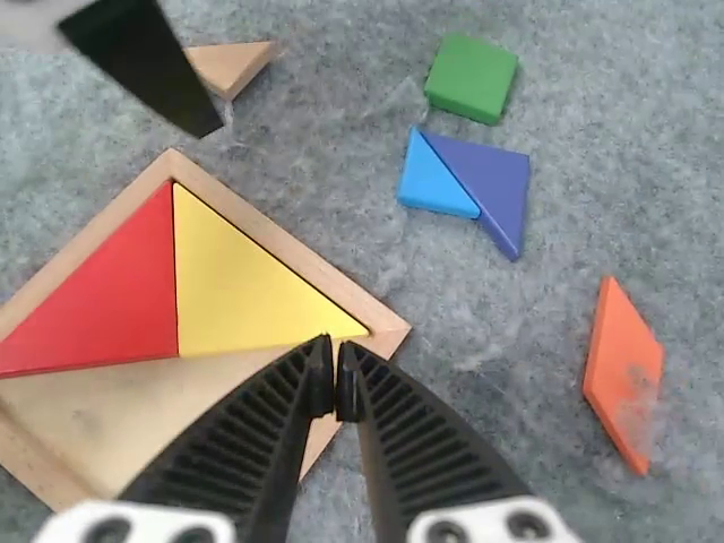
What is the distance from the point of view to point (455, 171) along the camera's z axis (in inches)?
8.51

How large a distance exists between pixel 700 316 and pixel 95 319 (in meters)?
0.24

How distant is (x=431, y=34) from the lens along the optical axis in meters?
0.25

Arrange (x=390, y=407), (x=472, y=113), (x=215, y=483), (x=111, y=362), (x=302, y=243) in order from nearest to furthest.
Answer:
1. (x=215, y=483)
2. (x=390, y=407)
3. (x=111, y=362)
4. (x=302, y=243)
5. (x=472, y=113)

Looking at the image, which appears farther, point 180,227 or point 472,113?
point 472,113

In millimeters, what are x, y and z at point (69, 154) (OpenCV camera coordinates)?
(-126, -49, 213)

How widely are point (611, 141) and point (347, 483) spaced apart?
190 mm

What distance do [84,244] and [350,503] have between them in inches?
5.54

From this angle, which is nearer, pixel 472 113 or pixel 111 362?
pixel 111 362

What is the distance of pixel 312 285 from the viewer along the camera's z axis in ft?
0.66

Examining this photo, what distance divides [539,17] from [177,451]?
0.26 meters

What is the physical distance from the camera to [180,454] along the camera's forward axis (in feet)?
0.29

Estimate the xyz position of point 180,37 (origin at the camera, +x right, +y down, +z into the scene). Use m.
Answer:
(-0.088, -0.107, 0.234)

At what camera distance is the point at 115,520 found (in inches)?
2.80

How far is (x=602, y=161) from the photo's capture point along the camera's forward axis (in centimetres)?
23.5

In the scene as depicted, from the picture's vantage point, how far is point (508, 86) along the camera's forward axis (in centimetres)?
23.3

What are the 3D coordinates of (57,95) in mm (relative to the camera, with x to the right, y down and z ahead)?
(-137, -76, 221)

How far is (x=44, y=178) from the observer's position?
209 millimetres

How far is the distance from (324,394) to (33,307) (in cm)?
13.5

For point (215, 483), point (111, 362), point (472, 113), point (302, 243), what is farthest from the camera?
point (472, 113)

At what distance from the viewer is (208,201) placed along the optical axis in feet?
0.69

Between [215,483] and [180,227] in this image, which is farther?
[180,227]

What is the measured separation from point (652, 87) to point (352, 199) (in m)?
0.16
